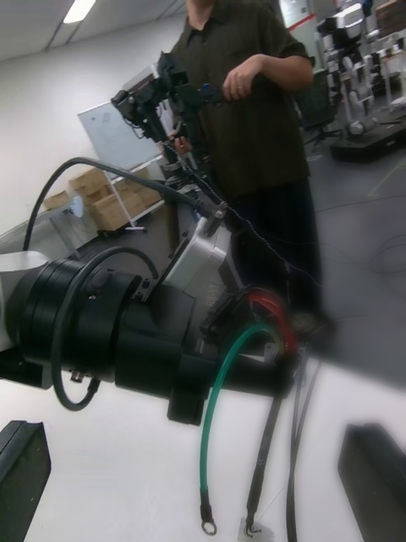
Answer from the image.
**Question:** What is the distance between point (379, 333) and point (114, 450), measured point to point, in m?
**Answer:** Approximately 1.39 m.

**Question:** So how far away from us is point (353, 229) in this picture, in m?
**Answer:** Approximately 2.48 m.

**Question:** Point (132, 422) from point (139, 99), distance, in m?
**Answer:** Approximately 0.81 m.

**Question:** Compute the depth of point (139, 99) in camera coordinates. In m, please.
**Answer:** Approximately 0.91 m.

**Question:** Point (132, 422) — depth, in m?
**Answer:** Approximately 0.64 m.

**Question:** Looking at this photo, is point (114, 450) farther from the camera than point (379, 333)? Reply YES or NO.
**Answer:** NO.

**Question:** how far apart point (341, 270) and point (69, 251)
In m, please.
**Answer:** Approximately 3.98 m.

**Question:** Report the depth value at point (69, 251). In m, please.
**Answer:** Approximately 4.91 m.

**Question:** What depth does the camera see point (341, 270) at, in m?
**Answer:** Approximately 2.11 m.

